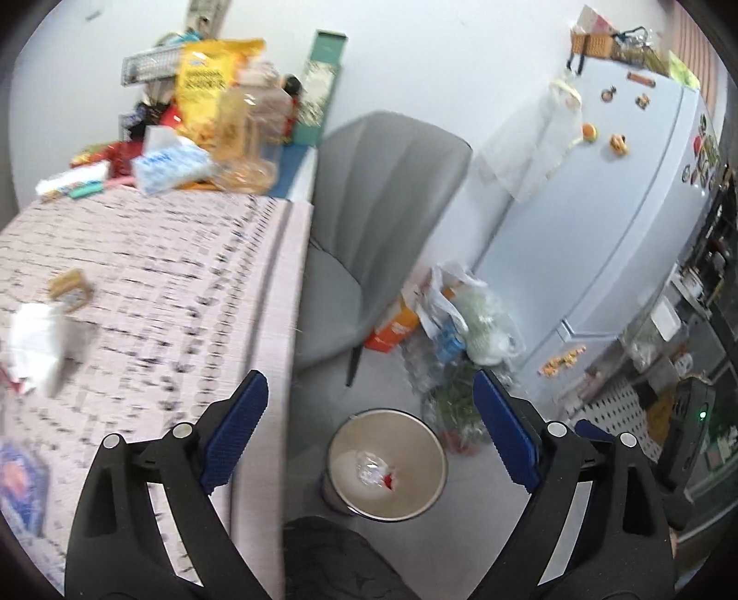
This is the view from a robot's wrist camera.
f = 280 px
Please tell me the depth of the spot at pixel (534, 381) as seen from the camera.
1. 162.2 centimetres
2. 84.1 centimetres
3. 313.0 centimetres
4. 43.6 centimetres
2
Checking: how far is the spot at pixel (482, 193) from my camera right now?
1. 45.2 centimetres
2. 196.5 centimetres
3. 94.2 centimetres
3
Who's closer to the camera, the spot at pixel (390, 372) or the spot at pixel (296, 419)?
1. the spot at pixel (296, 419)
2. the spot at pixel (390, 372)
1
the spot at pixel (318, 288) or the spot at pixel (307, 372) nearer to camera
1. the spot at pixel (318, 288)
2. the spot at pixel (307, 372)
1
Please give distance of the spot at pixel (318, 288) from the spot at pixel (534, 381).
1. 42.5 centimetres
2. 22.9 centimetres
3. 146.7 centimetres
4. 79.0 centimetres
4
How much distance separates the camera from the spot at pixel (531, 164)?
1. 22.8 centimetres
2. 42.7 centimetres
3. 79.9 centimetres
3
